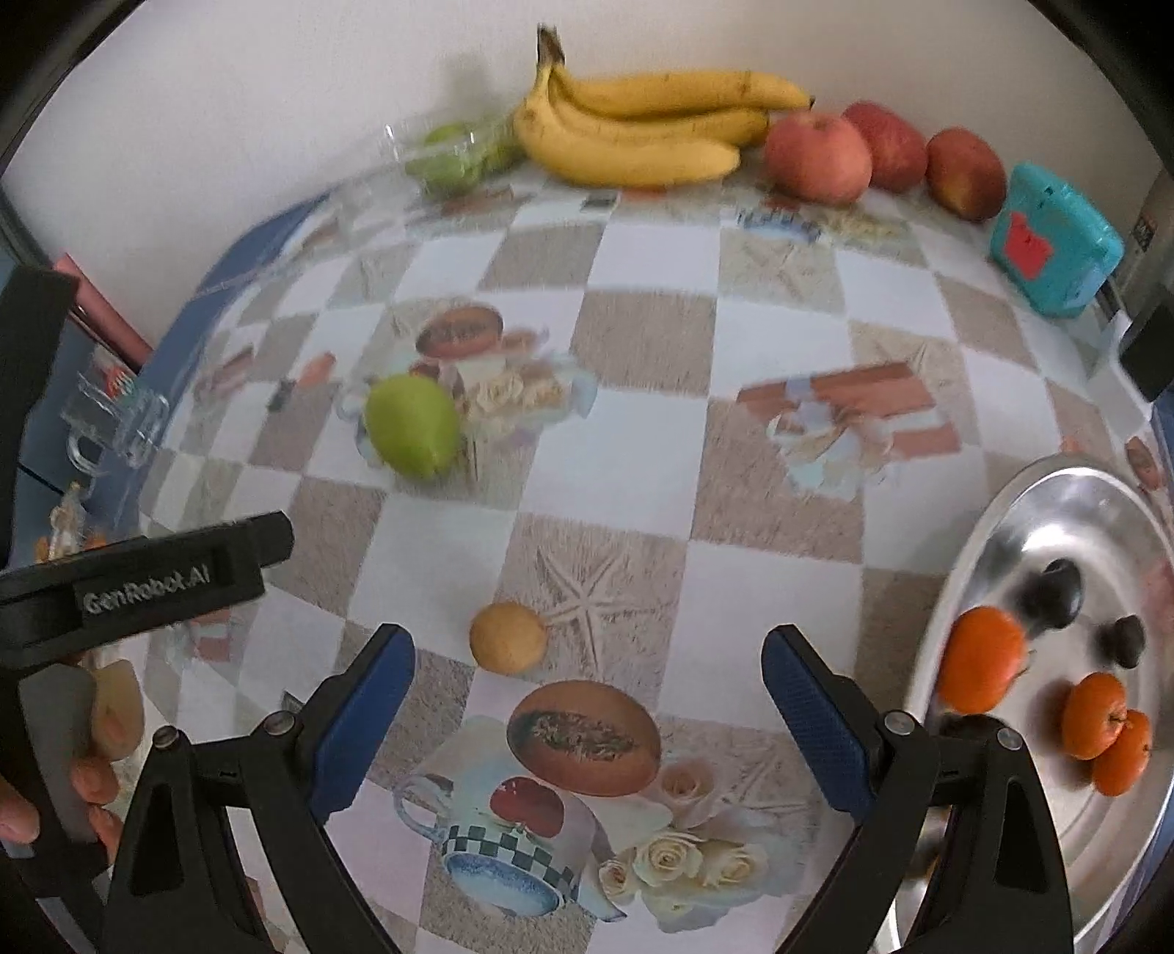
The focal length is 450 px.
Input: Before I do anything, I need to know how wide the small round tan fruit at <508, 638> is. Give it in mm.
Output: 26
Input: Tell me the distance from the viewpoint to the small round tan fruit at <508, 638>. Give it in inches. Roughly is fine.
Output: 5
